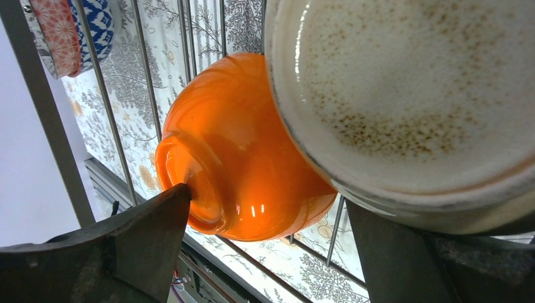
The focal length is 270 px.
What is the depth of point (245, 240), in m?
0.141
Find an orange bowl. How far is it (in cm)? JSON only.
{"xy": [227, 153], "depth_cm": 12.1}
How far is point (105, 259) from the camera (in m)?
0.072
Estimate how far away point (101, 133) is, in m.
0.459
